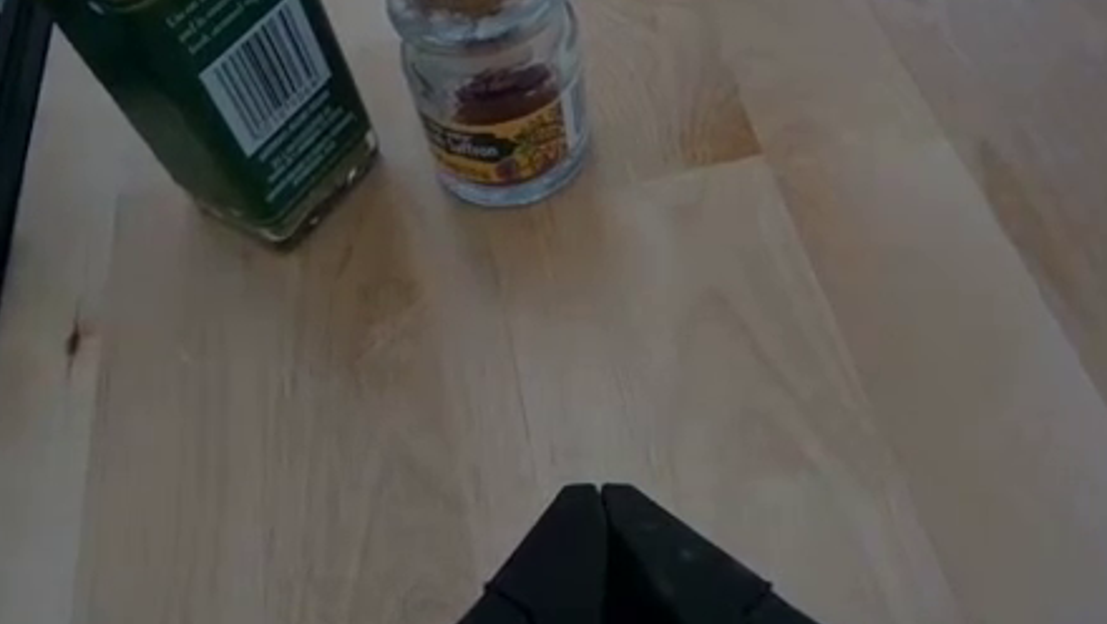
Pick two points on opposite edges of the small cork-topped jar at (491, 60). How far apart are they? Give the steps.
Physical size: about 3.9 cm
Opposite edges: (404, 69), (577, 52)
Apparent size = sqrt((577 - 404)^2 + (69 - 52)^2) = 174 px
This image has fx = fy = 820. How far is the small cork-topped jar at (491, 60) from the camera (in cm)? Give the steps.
Depth = focal length * physical size / apparent size = 820 * 3.9 / 174 = 18.4 cm
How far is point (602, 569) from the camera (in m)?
0.08
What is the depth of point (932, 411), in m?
0.16
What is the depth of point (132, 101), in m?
0.19
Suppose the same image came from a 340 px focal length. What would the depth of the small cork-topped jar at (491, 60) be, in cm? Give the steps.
Depth = focal length * physical size / apparent size = 340 * 3.9 / 174 = 7.6 cm
